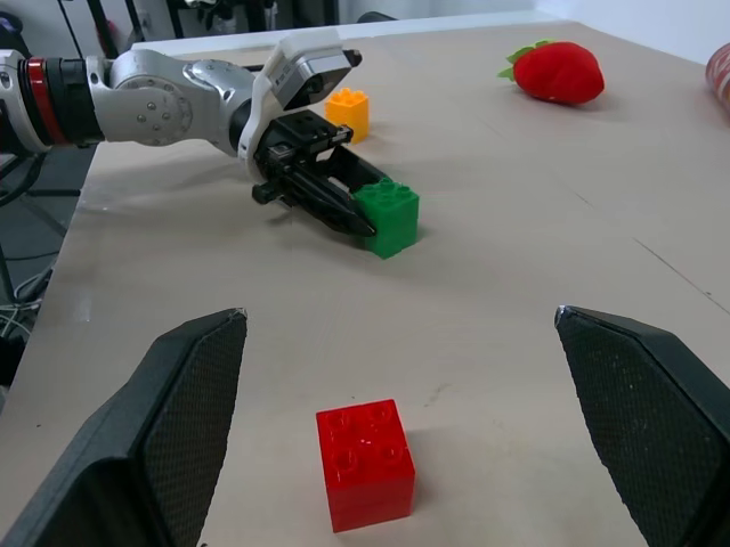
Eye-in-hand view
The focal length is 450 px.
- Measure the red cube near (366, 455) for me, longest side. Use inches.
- 1.7 inches
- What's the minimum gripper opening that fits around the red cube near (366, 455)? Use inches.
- 1.2 inches
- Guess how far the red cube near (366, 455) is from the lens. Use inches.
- 6.1 inches
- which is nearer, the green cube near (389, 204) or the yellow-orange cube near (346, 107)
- The green cube
